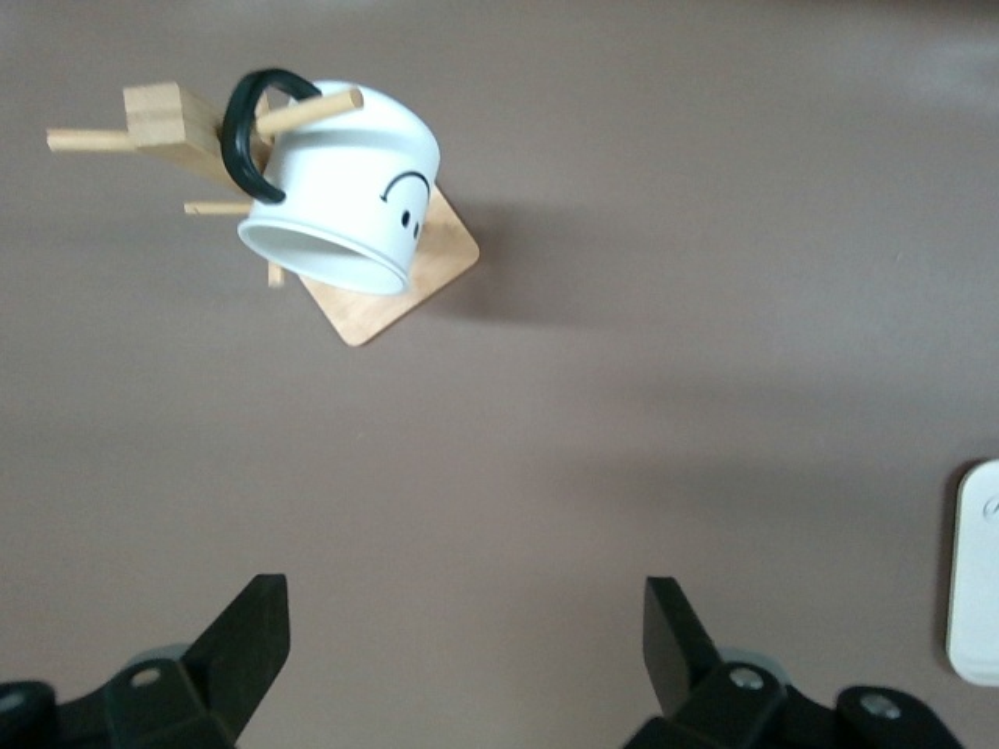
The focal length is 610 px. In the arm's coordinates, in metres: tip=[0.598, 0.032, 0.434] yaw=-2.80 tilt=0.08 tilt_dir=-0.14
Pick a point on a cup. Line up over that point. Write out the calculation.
Cup: pixel (351, 188)
Spot straight below the gripper: (526, 421)
Gap right in the image ≈ -0.071 m
Gap up in the image ≈ 0.149 m
Image right, in the arm's axes = (cos(yaw), sin(yaw)) = (cos(-2.80), sin(-2.80)) = (-0.942, -0.335)
Image up, in the arm's axes = (-sin(yaw), cos(yaw)) = (0.335, -0.942)
Move = gap right × image right + gap up × image up = -0.071 × (-0.942, -0.335) + 0.149 × (0.335, -0.942) = (0.117, -0.117) m
Goal = tip + move = (0.598, 0.032) + (0.117, -0.117) = (0.715, -0.085) m
Length of the move = √(0.117² + (-0.117)²) = 0.165 m
Lined up to begin with (within 0.02 m)? 0.165 ≥ 0.02, so no
